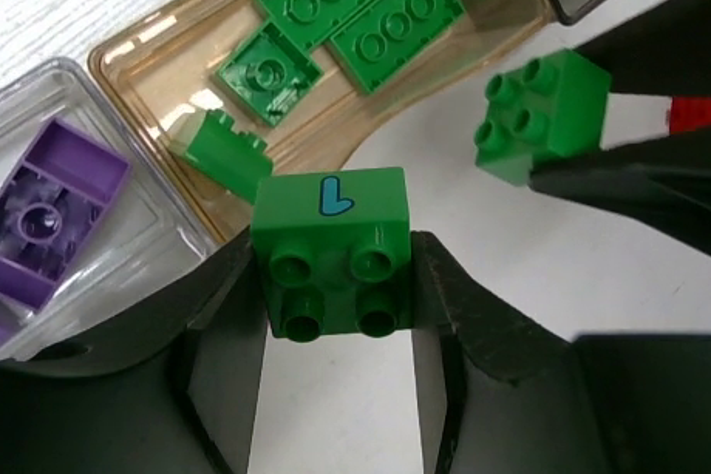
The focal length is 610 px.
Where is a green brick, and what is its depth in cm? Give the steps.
Pixel: (413, 13)
Opposite edges: (376, 0), (419, 50)
Size in the image = √((419 − 376)² + (50 − 0)²) = 66 px
Physical size ≈ 3.1 cm
Depth = focal length × physical size / size in the image = 610 × 3.1 / 66 = 28.7 cm
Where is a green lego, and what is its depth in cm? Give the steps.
Pixel: (547, 107)
Opposite edges: (476, 147), (609, 80)
Size in the image = √((609 − 476)² + (147 − 80)²) = 149 px
Physical size ≈ 4.2 cm
Depth = focal length × physical size / size in the image = 610 × 4.2 / 149 = 17.2 cm
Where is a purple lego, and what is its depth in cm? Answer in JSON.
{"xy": [19, 253], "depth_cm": 19.7}
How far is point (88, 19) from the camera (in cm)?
23.7
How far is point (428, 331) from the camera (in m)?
0.103
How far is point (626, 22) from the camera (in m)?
0.166
